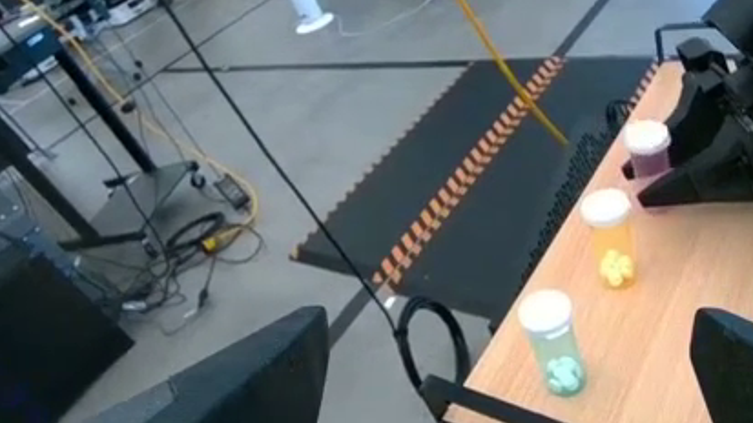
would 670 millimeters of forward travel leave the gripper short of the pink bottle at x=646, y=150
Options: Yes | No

No

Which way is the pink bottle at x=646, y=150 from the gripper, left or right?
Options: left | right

right

